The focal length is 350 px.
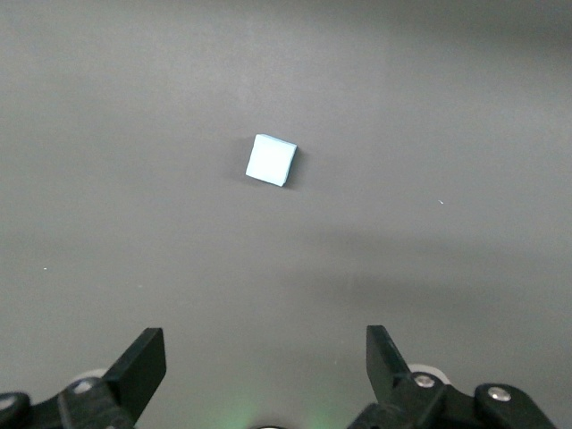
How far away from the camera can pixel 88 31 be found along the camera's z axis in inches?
21.46

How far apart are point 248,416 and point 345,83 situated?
0.649m

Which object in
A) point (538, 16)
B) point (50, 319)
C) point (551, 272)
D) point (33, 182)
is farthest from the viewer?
point (50, 319)

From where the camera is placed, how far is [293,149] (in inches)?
19.75

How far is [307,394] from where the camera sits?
2.188ft

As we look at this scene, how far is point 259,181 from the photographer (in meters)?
0.578

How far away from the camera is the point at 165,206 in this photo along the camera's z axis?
1.973 feet

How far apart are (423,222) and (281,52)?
35.2 centimetres

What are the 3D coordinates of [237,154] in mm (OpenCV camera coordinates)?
(-85, -106, 571)

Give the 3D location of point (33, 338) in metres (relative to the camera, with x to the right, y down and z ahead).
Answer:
(-0.511, 0.240, 0.687)

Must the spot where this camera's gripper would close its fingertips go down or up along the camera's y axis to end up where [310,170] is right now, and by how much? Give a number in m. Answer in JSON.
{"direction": "up", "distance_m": 0.141}

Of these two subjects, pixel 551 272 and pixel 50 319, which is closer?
pixel 551 272

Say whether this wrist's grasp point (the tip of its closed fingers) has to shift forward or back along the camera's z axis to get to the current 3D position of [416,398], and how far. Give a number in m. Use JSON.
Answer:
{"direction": "back", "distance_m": 0.066}

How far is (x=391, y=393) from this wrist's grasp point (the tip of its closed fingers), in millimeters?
72

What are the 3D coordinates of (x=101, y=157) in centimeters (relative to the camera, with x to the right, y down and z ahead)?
(-32.1, -10.4, 59.0)

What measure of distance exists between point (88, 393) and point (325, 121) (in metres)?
0.503

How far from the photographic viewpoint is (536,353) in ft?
1.998

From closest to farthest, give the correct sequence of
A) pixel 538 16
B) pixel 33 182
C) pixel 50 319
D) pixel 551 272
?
1. pixel 538 16
2. pixel 551 272
3. pixel 33 182
4. pixel 50 319

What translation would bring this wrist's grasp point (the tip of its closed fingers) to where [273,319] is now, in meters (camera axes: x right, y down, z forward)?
(-0.019, 0.124, 0.472)

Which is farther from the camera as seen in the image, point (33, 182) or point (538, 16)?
point (33, 182)

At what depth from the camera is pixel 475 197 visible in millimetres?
556

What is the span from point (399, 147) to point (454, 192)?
0.382ft

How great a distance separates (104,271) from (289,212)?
365 millimetres

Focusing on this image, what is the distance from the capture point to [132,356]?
4.97 inches

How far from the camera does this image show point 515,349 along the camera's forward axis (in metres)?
0.610

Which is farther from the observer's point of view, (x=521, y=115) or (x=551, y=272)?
(x=551, y=272)

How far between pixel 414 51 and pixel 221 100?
304mm
